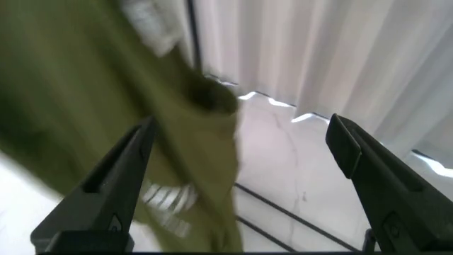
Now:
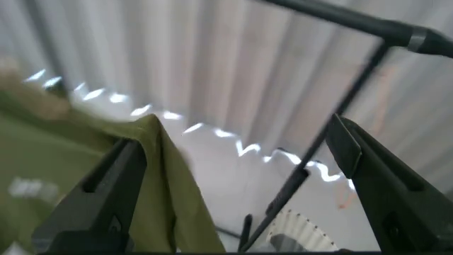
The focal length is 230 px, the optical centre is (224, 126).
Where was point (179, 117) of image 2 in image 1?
[287, 106]
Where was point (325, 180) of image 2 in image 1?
out of view
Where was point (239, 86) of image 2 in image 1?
[371, 71]
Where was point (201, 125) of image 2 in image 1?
[311, 115]
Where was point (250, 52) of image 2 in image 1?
[398, 26]
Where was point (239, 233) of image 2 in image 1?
[360, 248]
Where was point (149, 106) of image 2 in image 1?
[253, 94]
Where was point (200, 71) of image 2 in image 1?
[320, 54]
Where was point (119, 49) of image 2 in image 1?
[231, 33]
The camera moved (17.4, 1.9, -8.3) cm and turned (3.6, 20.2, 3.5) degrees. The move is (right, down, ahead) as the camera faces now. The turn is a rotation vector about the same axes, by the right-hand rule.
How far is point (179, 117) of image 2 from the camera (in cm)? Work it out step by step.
In image 1: (287, 106)
Lens distortion: small
Without the rotation = (287, 106) rotated by (-3.6, -20.2, -3.5) degrees = (203, 120)
Disparity in x = 203 - 179 = 24 px
Pixels from centre = 203 - 224 = -21 px
Depth = (focal length * move right - pixels from centre * move ahead) / disparity = (230 * 17.4 - (-21) * (-8.3)) / 24 = (4002 - 174.3) / 24 = 3827.7 / 24 = 159.5 cm
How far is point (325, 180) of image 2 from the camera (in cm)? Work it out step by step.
In image 1: out of view, so can't triangulate
Estimated depth: about 150.7 cm
